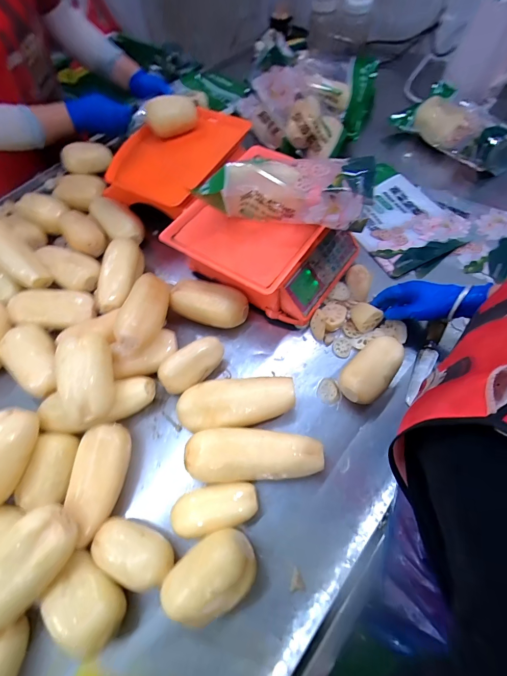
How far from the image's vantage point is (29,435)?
0.450 meters

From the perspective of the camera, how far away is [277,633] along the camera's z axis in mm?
400

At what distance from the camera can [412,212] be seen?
27.02 inches

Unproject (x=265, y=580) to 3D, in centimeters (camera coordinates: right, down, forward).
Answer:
(1.7, 32.6, 43.0)

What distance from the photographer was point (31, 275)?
0.597 meters

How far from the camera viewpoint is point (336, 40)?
84.2cm

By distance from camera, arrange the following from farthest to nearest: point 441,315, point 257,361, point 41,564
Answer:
point 257,361 > point 441,315 > point 41,564

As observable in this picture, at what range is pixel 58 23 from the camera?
2.327 feet

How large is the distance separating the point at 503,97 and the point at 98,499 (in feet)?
3.980

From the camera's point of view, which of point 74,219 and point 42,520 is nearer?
point 42,520

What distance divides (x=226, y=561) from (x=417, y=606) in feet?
0.732

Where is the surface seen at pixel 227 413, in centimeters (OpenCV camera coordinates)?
(-3.9, 11.4, 48.2)

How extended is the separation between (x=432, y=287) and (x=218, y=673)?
59.6cm

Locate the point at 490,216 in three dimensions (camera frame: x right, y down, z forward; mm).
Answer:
(493, -252, 664)

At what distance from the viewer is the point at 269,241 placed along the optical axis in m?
0.543

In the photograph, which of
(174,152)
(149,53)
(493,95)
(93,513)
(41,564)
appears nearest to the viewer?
(41,564)

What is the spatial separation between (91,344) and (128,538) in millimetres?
277

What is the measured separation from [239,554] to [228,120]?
0.752m

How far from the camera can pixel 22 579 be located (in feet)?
1.206

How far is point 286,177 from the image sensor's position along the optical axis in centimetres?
48.3

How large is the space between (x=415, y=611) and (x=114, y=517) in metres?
0.395

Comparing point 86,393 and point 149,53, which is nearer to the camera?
point 86,393
